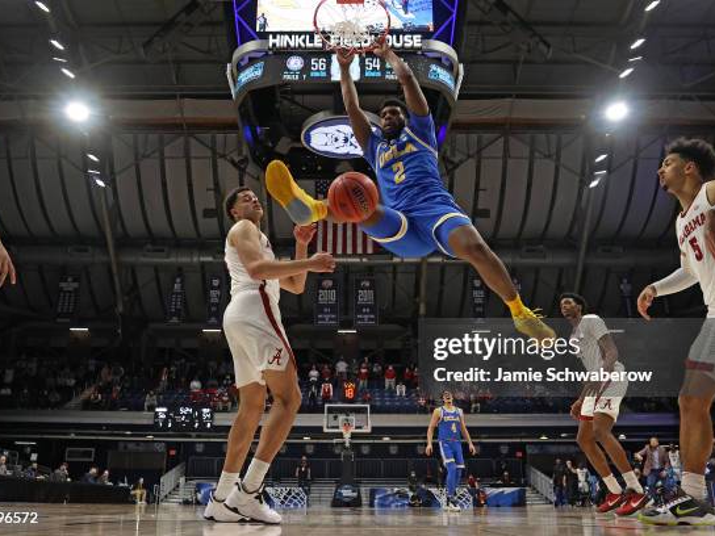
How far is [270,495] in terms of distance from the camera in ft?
65.7

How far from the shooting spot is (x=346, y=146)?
43.1ft

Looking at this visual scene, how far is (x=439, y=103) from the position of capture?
12.2 m

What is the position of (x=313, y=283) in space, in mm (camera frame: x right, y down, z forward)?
(-1879, 644, 28737)

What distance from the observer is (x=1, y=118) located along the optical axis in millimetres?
23022

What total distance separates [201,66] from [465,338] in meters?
13.5

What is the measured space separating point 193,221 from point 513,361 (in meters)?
14.1

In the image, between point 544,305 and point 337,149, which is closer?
point 337,149

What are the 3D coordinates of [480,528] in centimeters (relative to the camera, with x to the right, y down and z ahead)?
(68, 145, 376)

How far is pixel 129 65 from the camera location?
22540mm

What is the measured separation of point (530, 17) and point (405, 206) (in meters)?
17.4

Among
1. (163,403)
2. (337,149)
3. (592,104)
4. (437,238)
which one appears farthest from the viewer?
(163,403)

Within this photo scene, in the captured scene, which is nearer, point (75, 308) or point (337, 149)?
point (337, 149)

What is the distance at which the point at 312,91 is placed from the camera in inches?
503

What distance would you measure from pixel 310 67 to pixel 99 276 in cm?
2216

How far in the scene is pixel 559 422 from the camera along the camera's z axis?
25623mm

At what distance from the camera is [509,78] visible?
22.9 m

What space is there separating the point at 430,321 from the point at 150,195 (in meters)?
13.1

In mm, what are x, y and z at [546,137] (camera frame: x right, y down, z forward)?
(7173, -4977, 25818)

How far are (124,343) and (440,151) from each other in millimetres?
18104

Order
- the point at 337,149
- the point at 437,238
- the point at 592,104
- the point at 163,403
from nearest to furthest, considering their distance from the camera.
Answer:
the point at 437,238
the point at 337,149
the point at 592,104
the point at 163,403

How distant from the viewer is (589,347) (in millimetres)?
7731

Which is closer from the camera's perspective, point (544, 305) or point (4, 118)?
point (4, 118)
